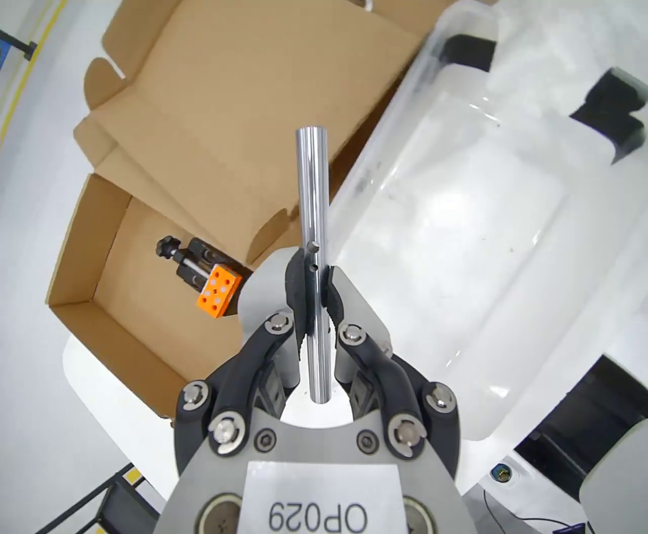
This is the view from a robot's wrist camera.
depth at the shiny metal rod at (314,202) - 117 mm
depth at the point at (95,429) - 1282 mm
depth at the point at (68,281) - 336 mm
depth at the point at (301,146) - 111 mm
